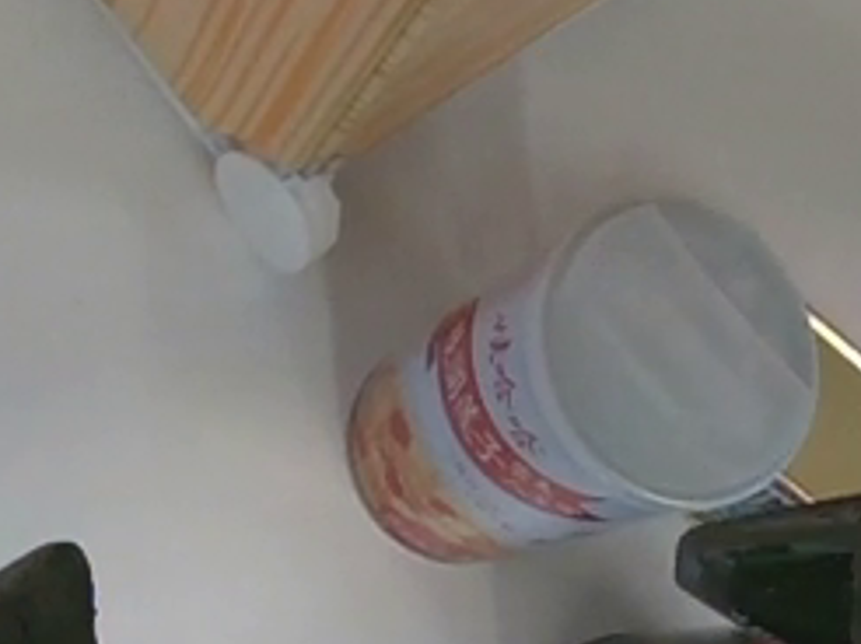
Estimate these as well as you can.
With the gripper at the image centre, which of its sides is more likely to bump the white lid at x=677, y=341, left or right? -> right
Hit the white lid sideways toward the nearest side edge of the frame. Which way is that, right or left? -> right
